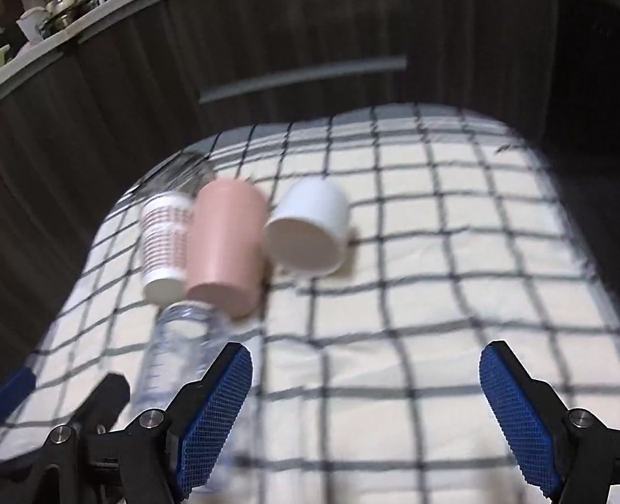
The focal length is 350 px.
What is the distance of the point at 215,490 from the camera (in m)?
0.196

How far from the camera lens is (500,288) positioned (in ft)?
0.814

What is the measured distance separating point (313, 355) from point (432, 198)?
19.5cm

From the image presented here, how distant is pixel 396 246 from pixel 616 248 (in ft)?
1.987

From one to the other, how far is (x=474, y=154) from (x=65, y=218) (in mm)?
1047

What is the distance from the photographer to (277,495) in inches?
7.37

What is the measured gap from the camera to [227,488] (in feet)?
0.642

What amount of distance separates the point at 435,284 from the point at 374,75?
0.748m

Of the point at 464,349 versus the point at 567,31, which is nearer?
the point at 464,349

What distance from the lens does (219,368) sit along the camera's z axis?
10.1 centimetres

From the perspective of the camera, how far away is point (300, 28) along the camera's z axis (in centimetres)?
76.1

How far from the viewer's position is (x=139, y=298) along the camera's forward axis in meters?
0.338

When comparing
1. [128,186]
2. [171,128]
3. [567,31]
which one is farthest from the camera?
[128,186]

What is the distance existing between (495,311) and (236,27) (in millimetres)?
890

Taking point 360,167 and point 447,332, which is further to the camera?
point 360,167

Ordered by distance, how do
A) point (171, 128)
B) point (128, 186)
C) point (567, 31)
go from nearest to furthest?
point (567, 31)
point (171, 128)
point (128, 186)

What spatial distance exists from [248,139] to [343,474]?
1.513 ft

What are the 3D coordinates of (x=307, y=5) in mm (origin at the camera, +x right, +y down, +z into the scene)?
(-30, -599, 712)

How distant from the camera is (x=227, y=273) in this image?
264 mm

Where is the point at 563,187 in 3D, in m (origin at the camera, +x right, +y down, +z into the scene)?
(0.682, -0.182, 0.770)

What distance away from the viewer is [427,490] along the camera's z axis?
0.168 meters

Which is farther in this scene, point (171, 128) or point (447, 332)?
point (171, 128)

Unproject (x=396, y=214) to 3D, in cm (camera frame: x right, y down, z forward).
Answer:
(8.3, -3.6, 33.3)
